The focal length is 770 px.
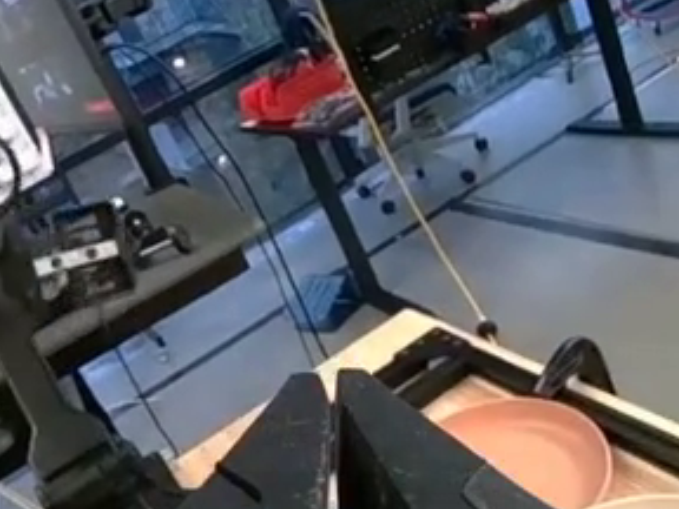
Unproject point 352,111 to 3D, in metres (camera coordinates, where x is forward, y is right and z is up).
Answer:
(2.450, 0.034, 0.452)

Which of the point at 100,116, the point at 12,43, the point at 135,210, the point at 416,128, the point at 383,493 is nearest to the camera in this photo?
the point at 383,493

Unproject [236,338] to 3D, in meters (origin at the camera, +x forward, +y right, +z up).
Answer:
(3.102, -0.425, -0.343)

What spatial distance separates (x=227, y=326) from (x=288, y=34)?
136.1 centimetres

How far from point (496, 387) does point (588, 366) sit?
9.0 centimetres

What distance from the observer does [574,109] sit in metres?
3.880

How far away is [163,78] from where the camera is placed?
341.3cm

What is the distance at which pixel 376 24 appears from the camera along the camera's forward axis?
2.316m

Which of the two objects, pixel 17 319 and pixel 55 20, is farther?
pixel 55 20

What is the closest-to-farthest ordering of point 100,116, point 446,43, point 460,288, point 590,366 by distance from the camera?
point 590,366
point 100,116
point 446,43
point 460,288

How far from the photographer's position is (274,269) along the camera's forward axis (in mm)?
3495

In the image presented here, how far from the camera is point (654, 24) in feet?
14.651

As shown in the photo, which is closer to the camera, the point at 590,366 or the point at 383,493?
the point at 383,493

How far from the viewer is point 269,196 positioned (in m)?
3.676

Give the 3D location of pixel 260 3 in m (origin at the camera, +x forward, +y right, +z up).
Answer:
(3.542, -0.374, 1.165)

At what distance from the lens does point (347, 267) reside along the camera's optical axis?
3176 millimetres

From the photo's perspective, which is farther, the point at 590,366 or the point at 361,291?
the point at 361,291

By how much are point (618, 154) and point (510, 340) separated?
1268 millimetres

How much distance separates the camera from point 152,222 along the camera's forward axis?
1.175m

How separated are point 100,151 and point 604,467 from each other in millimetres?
3006

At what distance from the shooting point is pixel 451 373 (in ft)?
2.531

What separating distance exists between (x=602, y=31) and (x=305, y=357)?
1815 mm

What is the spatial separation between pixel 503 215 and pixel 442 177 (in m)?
0.489
